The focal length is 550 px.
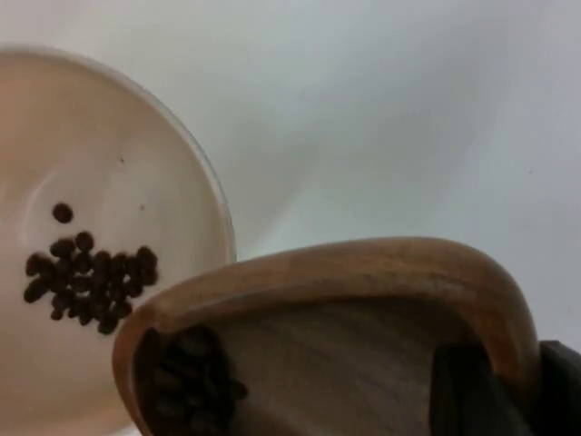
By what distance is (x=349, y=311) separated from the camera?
12.4 centimetres

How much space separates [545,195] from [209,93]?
7.95 inches

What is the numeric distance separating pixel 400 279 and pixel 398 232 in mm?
213

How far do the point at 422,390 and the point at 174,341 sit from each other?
0.196 ft

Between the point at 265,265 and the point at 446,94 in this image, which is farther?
the point at 446,94

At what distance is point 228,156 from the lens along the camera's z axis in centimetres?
32.9

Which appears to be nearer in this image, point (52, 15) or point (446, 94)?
point (446, 94)

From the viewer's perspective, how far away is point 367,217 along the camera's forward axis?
31.8 cm

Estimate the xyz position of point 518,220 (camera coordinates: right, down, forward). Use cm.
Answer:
(12.8, -0.8, 31.1)

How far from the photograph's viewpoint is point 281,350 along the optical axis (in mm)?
133

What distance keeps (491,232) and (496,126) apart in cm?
6.1

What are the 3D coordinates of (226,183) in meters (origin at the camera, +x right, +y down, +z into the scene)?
(-0.037, -0.030, 0.328)

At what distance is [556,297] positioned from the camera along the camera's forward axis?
0.305 meters

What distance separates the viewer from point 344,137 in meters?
0.323

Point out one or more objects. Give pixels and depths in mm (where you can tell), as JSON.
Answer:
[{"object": "cup", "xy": [363, 273], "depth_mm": 110}, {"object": "bowl", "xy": [110, 136]}]

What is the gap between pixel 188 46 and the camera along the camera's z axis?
13.26 inches

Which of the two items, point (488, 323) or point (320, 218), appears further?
point (320, 218)

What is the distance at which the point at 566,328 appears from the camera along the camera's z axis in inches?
11.93
